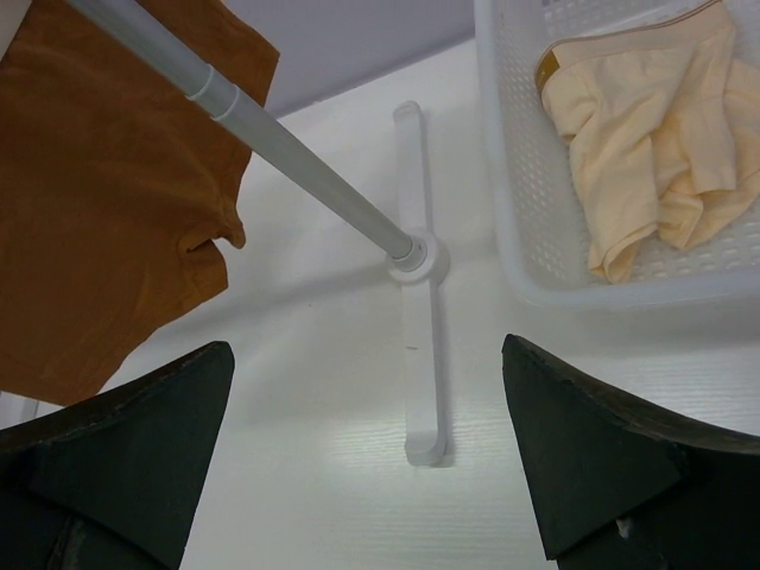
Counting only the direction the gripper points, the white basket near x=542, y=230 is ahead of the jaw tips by 184 millimeters.
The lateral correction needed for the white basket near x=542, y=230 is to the right.
